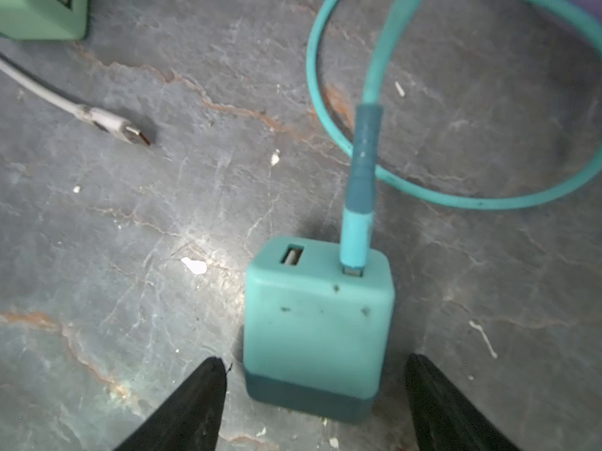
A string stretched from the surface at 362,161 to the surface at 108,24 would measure 13 cm.
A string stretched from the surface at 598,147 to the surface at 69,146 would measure 21 cm.
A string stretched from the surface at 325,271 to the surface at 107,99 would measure 12 cm.
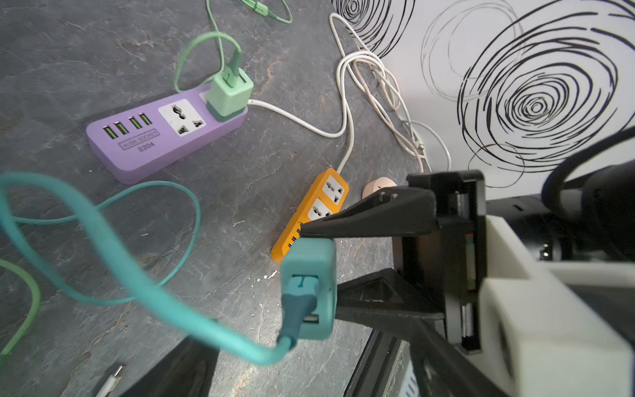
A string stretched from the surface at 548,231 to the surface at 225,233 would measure 28 cm.
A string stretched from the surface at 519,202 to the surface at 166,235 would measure 30 cm.
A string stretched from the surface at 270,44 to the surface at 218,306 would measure 40 cm.
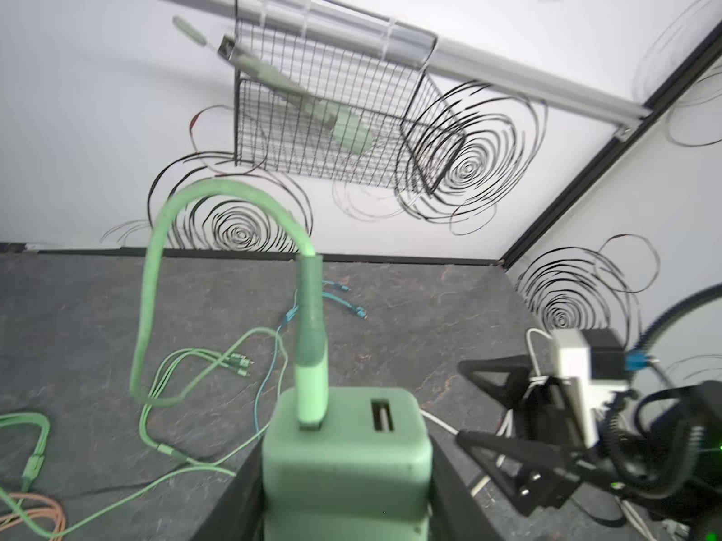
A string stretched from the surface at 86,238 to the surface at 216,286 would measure 26 cm.
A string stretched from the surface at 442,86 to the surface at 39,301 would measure 73 cm.
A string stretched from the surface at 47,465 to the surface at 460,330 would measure 71 cm.
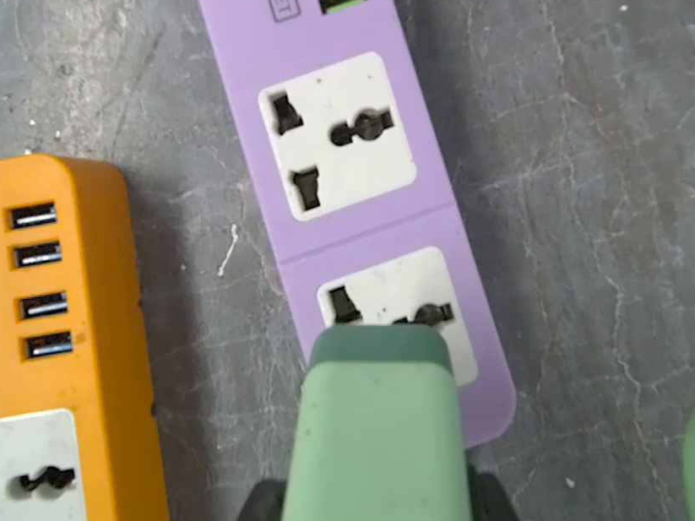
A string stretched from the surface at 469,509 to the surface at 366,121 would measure 9 cm.
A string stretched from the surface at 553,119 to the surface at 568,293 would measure 5 cm.
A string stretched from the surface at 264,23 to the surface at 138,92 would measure 6 cm.
